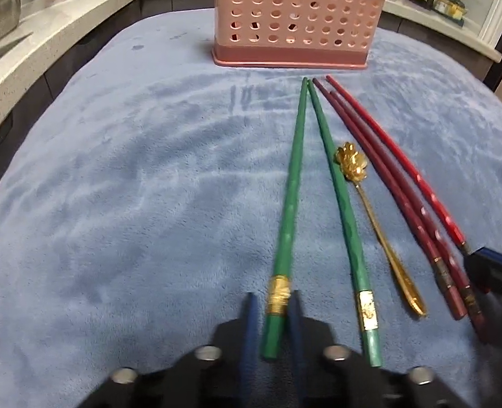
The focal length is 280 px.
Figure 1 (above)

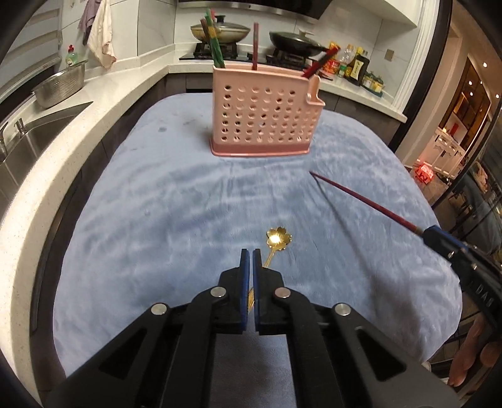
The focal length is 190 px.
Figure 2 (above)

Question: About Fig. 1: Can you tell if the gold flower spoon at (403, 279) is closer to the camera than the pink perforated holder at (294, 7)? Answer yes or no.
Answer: yes

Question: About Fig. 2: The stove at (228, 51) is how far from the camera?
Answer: ~79.4 cm

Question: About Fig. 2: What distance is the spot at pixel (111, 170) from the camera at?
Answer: ~26.6 cm

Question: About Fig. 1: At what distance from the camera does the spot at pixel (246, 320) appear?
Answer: ~9.8 cm

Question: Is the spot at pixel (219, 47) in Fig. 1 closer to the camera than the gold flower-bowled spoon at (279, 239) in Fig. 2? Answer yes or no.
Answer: no

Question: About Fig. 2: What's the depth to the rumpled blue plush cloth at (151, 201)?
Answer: ~23.0 cm

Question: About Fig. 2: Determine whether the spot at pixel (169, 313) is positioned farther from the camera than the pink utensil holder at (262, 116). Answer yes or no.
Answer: no

